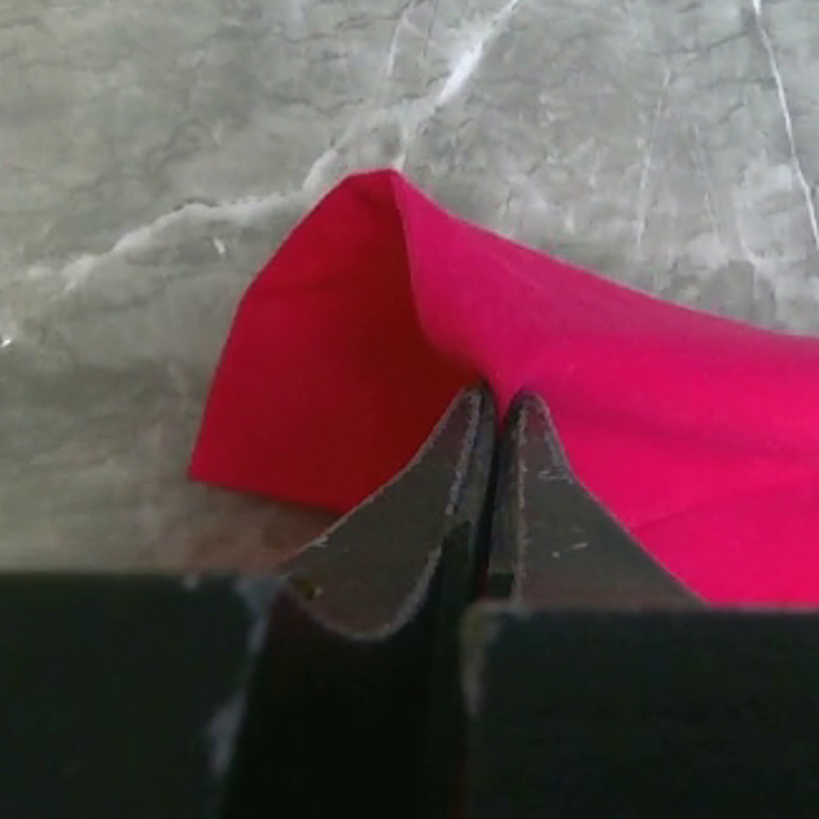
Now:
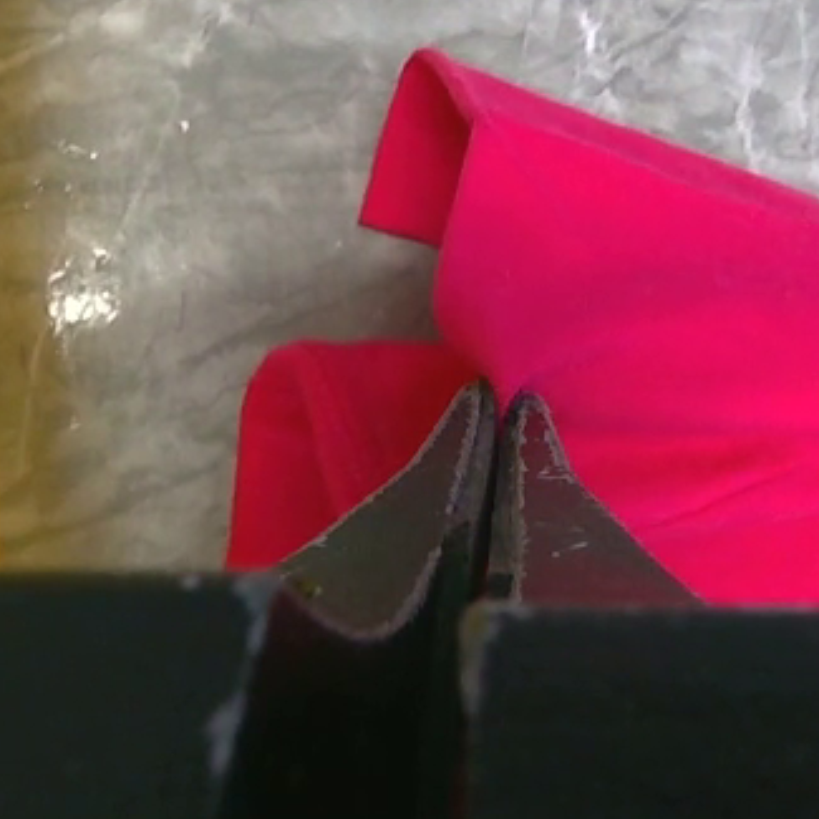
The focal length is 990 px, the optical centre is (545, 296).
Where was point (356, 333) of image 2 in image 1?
hidden
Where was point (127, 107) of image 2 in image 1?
out of view
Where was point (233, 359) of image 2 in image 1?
out of view
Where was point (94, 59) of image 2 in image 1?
out of view
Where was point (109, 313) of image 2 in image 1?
out of view
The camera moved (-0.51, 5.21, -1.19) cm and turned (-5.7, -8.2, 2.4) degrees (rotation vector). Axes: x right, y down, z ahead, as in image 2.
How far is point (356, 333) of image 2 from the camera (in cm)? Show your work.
In image 1: hidden, so can't triangulate
Estimated depth ≈ 21.7 cm
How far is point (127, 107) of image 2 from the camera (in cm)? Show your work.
In image 1: out of view, so can't triangulate
Estimated depth ≈ 20.2 cm
